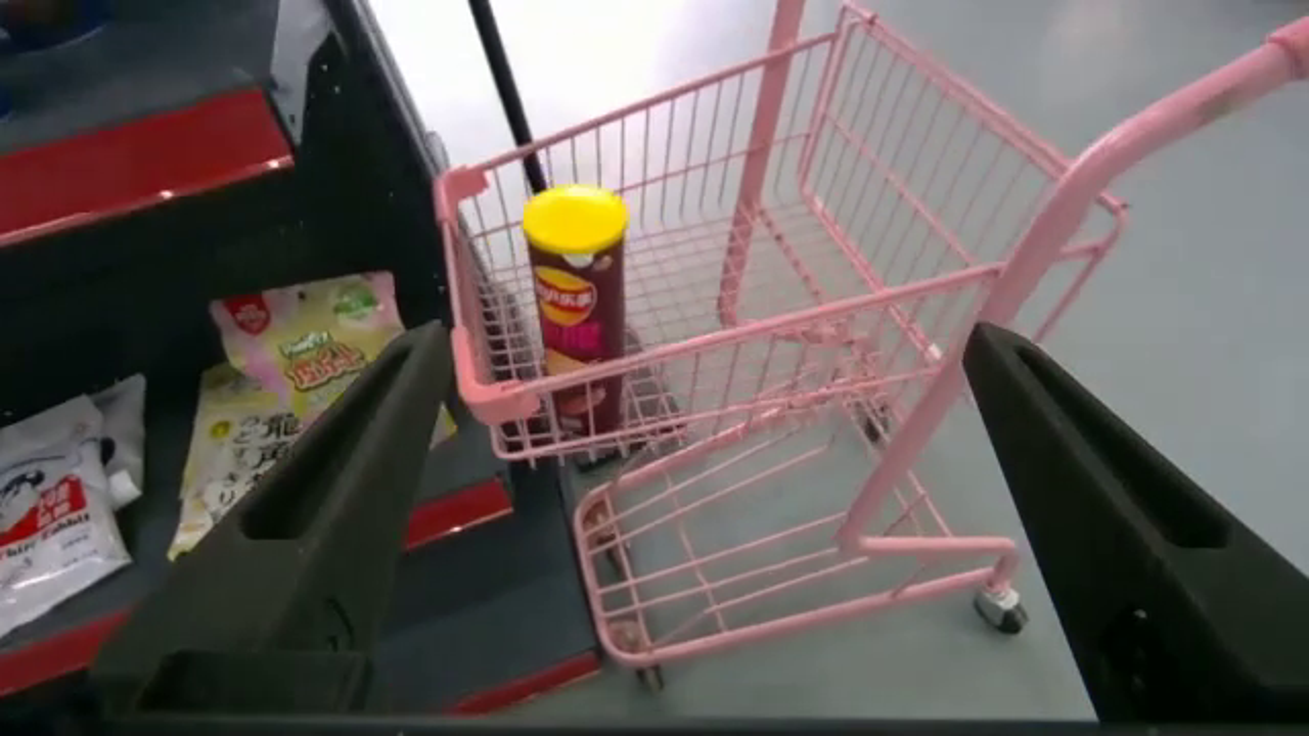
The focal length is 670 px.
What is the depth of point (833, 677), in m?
1.010
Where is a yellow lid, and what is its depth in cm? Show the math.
Position in the image: (575, 215)
Edges: (524, 219), (626, 219)
Size in pixels = 626 − 524 = 102 px
Physical size ≈ 6.7 cm
Depth = focal length × physical size ÷ size in pixels = 670 × 6.7 ÷ 102 = 44.0 cm
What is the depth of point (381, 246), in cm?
77.7
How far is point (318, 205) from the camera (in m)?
0.721
